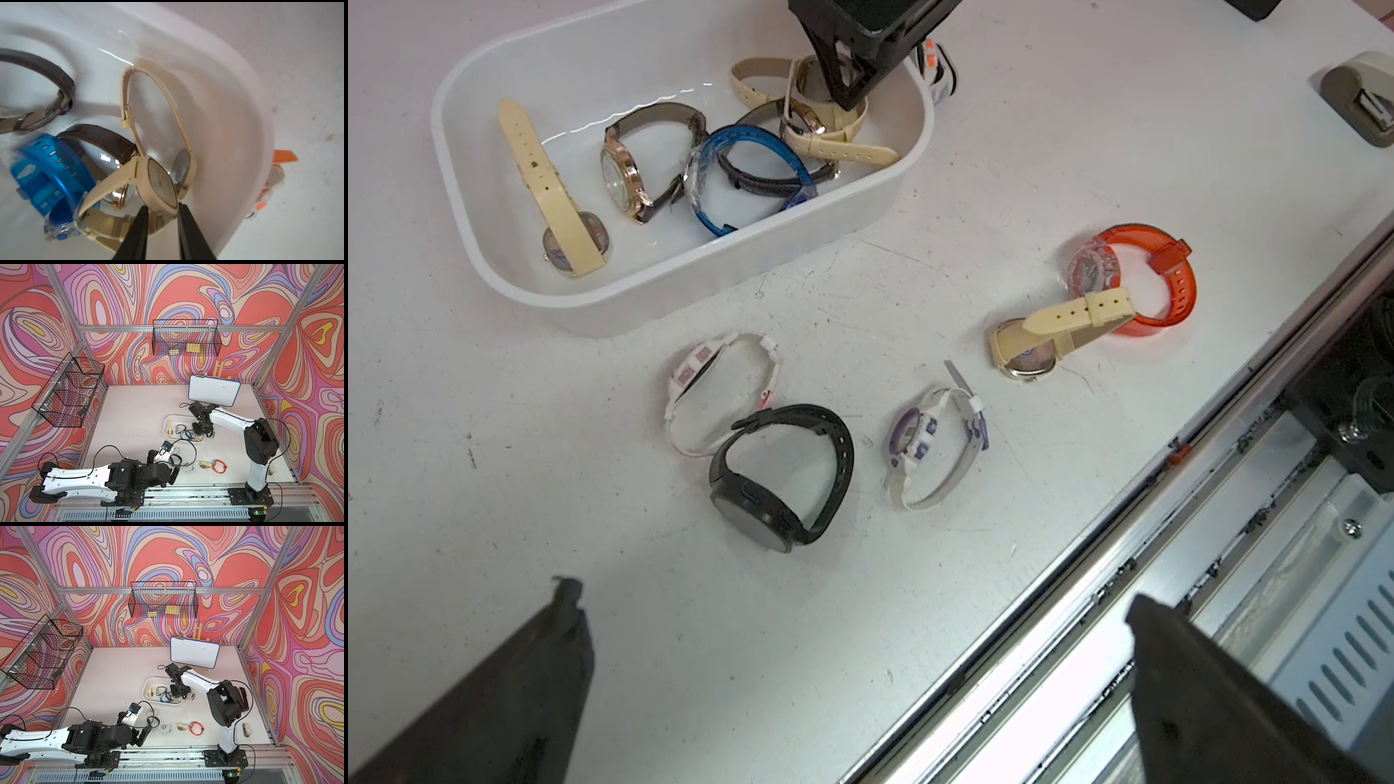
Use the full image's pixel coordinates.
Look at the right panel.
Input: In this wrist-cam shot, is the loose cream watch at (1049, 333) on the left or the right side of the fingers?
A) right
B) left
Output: A)
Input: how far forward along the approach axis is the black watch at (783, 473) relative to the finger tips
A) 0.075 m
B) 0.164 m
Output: B)
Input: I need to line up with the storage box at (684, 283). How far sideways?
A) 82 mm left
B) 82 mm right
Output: A)
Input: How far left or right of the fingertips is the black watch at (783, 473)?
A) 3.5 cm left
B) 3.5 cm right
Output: A)
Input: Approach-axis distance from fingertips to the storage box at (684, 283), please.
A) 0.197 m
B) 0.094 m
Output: A)
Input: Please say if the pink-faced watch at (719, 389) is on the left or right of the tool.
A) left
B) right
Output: A)
